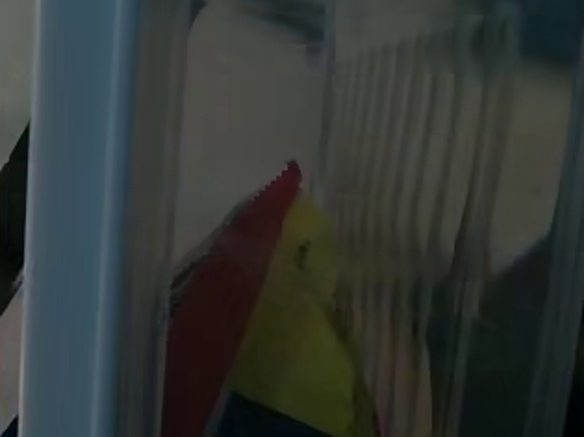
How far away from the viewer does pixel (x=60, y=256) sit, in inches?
Around 2.3 inches
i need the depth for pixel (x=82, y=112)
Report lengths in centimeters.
Around 5.8 centimeters
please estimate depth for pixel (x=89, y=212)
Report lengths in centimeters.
Around 5.9 centimeters
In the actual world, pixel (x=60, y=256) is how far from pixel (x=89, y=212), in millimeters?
Around 4 millimeters
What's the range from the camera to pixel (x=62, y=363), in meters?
Around 0.059 meters
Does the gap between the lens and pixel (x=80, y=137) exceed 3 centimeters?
Yes
